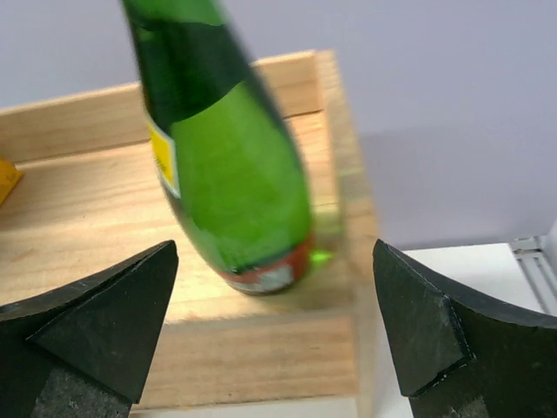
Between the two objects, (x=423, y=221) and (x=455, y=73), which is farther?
(x=423, y=221)

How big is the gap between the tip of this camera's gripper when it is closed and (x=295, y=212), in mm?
21

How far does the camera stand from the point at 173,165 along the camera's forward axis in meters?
0.130

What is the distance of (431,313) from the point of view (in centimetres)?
8.7

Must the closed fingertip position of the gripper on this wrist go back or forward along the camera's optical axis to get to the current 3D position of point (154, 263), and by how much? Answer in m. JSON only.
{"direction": "back", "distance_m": 0.023}

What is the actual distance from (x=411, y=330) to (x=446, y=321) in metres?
0.025

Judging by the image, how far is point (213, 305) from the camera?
0.206 meters

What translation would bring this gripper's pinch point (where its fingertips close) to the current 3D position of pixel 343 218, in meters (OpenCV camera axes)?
(0.034, -0.013, 0.023)

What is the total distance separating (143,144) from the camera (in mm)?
329

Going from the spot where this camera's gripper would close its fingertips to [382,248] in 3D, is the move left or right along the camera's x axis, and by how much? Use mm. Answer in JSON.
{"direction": "right", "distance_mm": 43}

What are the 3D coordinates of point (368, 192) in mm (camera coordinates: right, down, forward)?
(42, -7, 174)

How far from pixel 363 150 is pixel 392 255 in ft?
1.356

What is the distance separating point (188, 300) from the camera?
210mm

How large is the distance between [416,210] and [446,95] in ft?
0.757

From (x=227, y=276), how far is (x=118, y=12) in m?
0.351

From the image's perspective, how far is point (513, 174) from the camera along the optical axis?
1.782 feet

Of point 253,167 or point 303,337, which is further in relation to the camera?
point 303,337

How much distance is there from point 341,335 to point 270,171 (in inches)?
12.07

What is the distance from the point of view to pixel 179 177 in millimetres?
132

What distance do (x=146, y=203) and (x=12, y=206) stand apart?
0.442 feet

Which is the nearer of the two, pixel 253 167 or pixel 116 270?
pixel 116 270

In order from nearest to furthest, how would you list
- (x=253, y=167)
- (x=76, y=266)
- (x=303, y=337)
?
(x=253, y=167) < (x=76, y=266) < (x=303, y=337)

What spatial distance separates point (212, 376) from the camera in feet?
1.263

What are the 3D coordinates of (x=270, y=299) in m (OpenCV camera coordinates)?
(-0.009, 0.054, 0.202)

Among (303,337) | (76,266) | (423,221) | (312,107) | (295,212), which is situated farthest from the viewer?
(423,221)

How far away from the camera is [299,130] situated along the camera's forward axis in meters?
0.298

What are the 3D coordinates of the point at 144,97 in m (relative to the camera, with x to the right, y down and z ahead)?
(-0.049, -0.038, 0.119)
